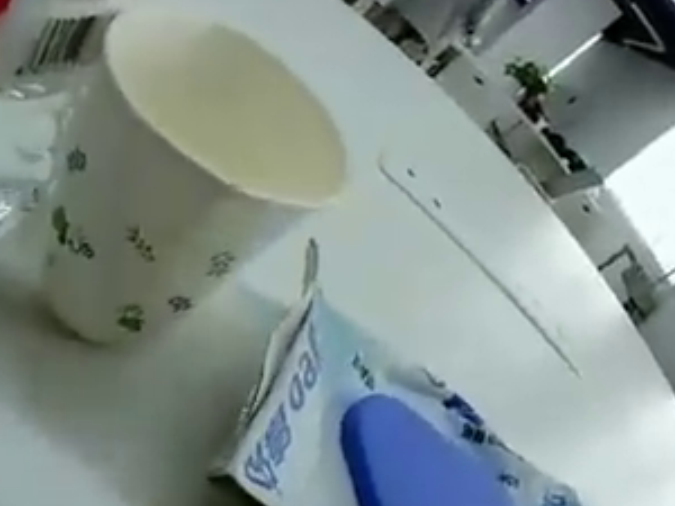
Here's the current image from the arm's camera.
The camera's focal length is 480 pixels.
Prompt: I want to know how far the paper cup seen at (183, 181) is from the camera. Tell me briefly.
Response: Around 3.2 in.

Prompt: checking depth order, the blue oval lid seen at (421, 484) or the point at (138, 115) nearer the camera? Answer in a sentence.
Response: The point at (138, 115) sits closer.

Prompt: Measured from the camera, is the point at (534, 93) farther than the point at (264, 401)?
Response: Yes.

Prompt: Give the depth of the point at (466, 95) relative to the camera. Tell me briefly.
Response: Looks like 115.2 in.

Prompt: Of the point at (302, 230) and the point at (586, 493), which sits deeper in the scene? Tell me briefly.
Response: Farther: the point at (586, 493)

